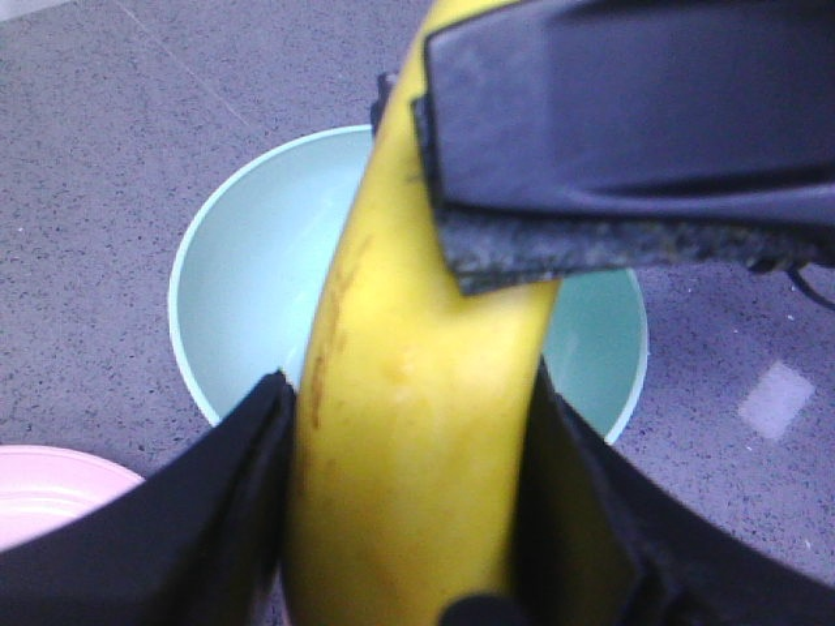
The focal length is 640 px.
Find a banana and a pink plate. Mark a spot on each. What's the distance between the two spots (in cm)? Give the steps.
Banana: at (419, 374), depth: about 9.5 cm
Pink plate: at (50, 485), depth: about 27.6 cm
Gap across the image: about 17.4 cm
Depth gap = 27.6 - 9.5 = 18.1 cm
Total distance = sqrt(gap across the image^2 + depth gap^2) = sqrt(17.4^2 + 18.1^2) = 25.1 cm
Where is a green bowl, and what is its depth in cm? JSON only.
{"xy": [256, 248], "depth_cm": 31.0}
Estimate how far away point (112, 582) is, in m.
0.06
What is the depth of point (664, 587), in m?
0.07
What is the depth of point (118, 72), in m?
0.47
